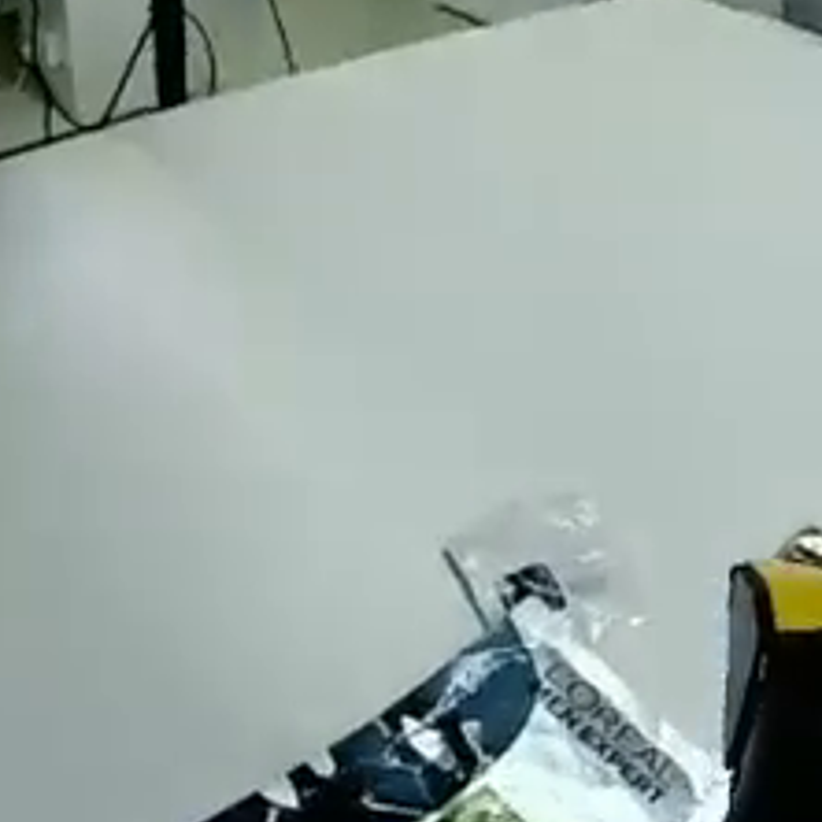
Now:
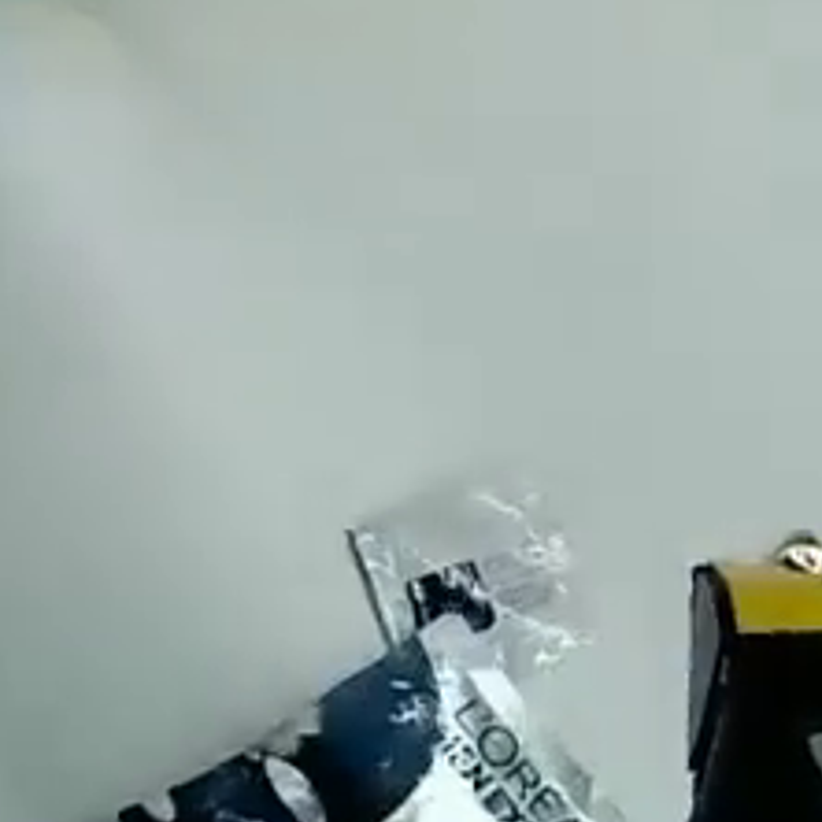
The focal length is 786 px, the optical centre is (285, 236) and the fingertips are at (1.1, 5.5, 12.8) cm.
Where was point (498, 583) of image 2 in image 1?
[565, 577]
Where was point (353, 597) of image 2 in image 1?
[452, 592]
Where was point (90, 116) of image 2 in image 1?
[190, 266]
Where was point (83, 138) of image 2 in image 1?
[185, 283]
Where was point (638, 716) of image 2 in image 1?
[691, 667]
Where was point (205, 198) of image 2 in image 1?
[294, 320]
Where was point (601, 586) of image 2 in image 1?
[646, 579]
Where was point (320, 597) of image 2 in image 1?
[426, 597]
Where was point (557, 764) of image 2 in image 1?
[632, 706]
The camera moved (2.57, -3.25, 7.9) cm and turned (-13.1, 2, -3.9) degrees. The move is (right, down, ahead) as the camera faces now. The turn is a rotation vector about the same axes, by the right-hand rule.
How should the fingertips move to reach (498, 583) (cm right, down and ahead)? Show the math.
Same point in image 1: (565, 577)
Lens distortion: too large to triangulate
Depth by eye: about 21.6 cm
Right of the camera: about 6.5 cm
Down from the camera: about 10.5 cm
Offset = (right, down, depth) - fingertips = (6.5, 10.5, 21.6) - (1.1, 5.5, 12.8) = (5.4, 5.0, 8.8) cm
Would closing now pinch that exact spot? no
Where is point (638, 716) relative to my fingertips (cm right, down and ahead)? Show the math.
Same point in image 1: (691, 667)
Lens distortion: large, but it mostly cancels out here
Corrected for the turn = (691, 667) rotated by (13.1, -2, 3.9) degrees = (601, 473)
Disparity in y = 473 - 716 = -243 px
Pixels from centre = 473 - 236 = 237 px
Depth = (focal length * move down - pixels from centre * move ahead) / disparity = (786 * (-3.25) - 237 * 7.9) / (-243) = (-2554.5 - 1872.3) / (-243) = -4426.8 / (-243) = 18.2 cm
Right of the camera: about 10.4 cm
Down from the camera: about 14.1 cm
Offset = (right, down, depth) - fingertips = (10.4, 14.1, 18.2) - (1.1, 5.5, 12.8) = (9.3, 8.6, 5.4) cm
Would closing now pinch that exact spot? no
